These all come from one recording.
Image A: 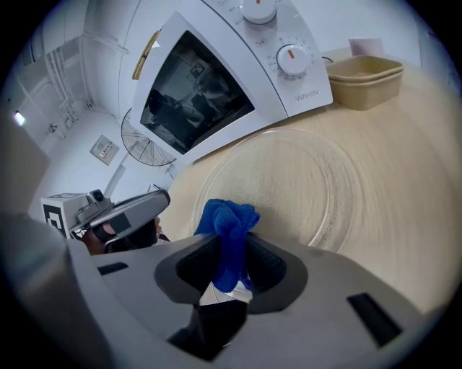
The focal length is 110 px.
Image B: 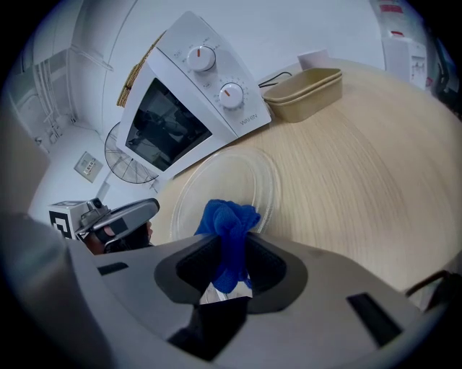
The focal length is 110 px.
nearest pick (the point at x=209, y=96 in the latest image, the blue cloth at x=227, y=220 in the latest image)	The blue cloth at x=227, y=220 in the latest image
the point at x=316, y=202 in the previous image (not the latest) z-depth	9.2 centimetres
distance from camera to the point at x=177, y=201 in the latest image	27.5 centimetres
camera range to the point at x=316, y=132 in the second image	13.8 centimetres
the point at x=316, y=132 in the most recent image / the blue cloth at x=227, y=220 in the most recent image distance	18.0 centimetres
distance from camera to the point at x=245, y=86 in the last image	14.4 centimetres
